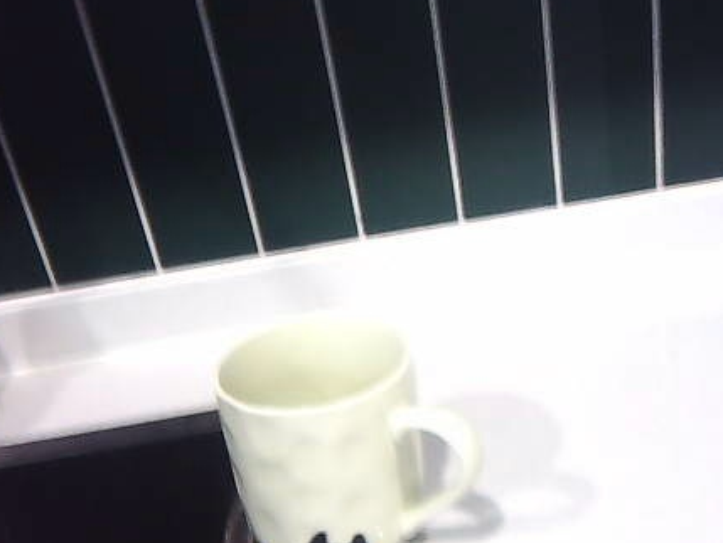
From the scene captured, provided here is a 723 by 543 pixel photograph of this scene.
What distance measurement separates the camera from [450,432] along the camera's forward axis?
0.31 meters

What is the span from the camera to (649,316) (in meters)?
0.52

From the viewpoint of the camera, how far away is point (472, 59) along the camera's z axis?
1.779ft

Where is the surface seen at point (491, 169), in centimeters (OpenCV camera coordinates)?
(9.8, -7.7, 57.4)

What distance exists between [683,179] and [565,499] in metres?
0.32

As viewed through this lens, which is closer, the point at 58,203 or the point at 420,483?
the point at 420,483

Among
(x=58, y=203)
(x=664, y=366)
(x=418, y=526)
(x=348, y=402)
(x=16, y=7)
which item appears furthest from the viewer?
(x=58, y=203)

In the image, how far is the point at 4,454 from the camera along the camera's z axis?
0.48m

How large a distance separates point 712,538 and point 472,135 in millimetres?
330

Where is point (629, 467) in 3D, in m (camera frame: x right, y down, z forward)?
(0.135, 0.099, 0.378)

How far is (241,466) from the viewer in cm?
34.1

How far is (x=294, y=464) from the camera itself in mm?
321

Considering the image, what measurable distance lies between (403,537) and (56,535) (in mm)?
194

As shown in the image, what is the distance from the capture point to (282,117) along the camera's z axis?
55.6 centimetres

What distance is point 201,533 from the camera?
392 millimetres

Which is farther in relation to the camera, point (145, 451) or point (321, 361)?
point (145, 451)

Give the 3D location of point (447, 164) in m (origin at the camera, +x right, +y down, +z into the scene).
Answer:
(0.065, -0.081, 0.572)

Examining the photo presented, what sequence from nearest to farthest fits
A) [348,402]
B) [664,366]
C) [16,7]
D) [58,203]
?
1. [348,402]
2. [664,366]
3. [16,7]
4. [58,203]

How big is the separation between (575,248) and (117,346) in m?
0.36

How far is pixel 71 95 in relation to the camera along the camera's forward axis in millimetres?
547

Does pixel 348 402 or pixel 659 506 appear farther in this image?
pixel 659 506

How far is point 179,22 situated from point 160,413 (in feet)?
0.86

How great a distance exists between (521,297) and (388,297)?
0.10 meters
